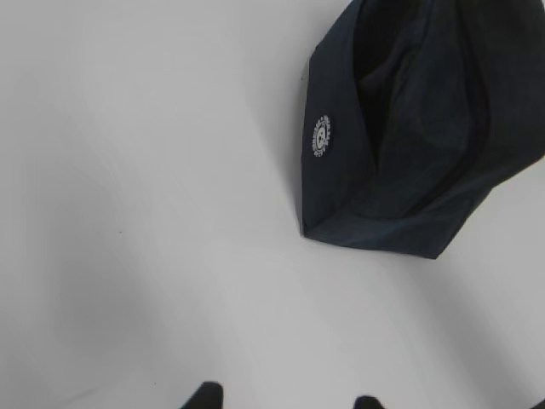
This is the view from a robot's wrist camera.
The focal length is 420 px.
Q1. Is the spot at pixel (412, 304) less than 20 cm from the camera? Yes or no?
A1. no

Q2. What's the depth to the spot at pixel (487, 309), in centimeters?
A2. The camera is 37.4 cm from the spot at pixel (487, 309).

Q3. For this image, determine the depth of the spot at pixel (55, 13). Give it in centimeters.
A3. Looks like 46.5 cm.

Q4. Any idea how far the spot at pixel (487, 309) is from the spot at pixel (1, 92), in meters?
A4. About 0.504 m apart.

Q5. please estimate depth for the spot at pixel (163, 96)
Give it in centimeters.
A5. Around 43.4 cm.

